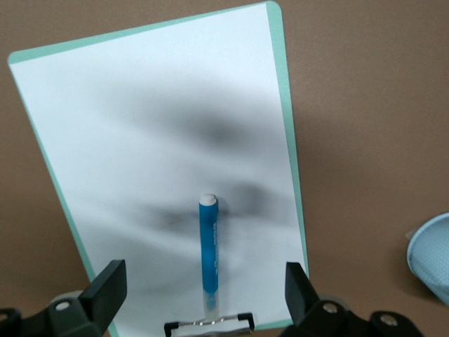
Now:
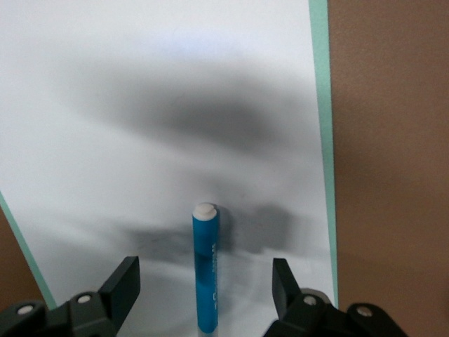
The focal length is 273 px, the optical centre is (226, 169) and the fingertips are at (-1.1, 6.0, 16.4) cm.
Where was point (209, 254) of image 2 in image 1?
[211, 231]
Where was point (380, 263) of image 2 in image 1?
[338, 231]
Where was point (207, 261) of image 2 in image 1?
[209, 236]
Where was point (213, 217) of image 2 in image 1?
[214, 203]
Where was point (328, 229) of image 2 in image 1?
[296, 206]
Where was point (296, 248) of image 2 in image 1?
[273, 221]
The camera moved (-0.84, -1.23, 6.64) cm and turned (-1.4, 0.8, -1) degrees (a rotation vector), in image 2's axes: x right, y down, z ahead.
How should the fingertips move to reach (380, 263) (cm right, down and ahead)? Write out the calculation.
In image 1: (338, 231)
Lens distortion: small
With the camera's turn undone = (338, 231) rotated by (1.4, -0.8, 1) degrees = (332, 226)
Disparity in x = 332 - 380 = -48 px
Pixels from centre = 332 - 226 = 106 px
Depth = (focal length * move right - pixels from centre * move ahead) / disparity = (273 * (-0.84) - 106 * 6.64) / (-48) = (-229.32 - 703.84) / (-48) = -933.16 / (-48) = 19.4 cm
Right of the camera ≈ 11.1 cm
Down from the camera ≈ 6.8 cm
From the fingertips = (right, down, depth) - fingertips = (11.1, 6.8, 19.4) - (-1.1, 6.0, 16.4) = (12.2, 0.8, 3.0) cm
Between the fingers? no
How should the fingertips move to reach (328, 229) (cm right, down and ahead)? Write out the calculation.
In image 1: (296, 206)
Lens distortion: small
With the camera's turn undone = (296, 206) rotated by (1.4, -0.8, 1) degrees = (291, 200)
Disparity in x = 291 - 328 = -37 px
Pixels from centre = 291 - 226 = 65 px
Depth = (focal length * move right - pixels from centre * move ahead) / disparity = (273 * (-0.84) - 65 * 6.64) / (-37) = (-229.32 - 431.6) / (-37) = -660.92 / (-37) = 17.9 cm
Right of the camera = (x - centre x) * depth / focal length = (328 - 226) * 17.9 / 273 = 6.7 cm
Down from the camera = (y - centre y) * depth / focal length = (229 - 169) * 17.9 / 273 = 3.9 cm
From the fingertips = (right, down, depth) - fingertips = (6.7, 3.9, 17.9) - (-1.1, 6.0, 16.4) = (7.8, -2.1, 1.5) cm
Between the fingers? no
